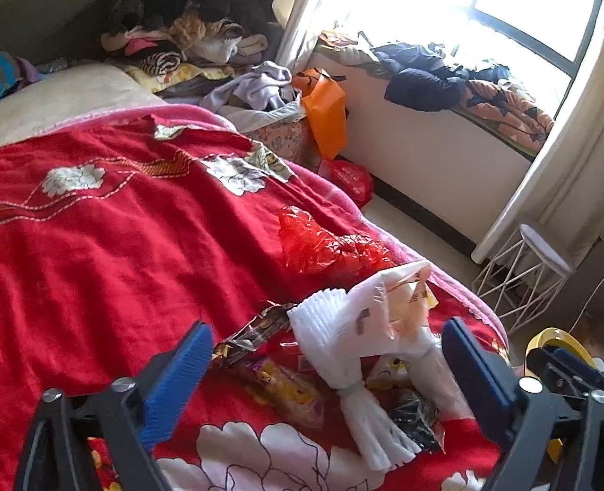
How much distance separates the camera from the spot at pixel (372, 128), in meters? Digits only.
1.512

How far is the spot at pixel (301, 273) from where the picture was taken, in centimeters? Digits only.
26.4

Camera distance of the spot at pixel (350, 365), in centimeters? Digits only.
19.1

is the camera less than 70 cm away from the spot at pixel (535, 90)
No

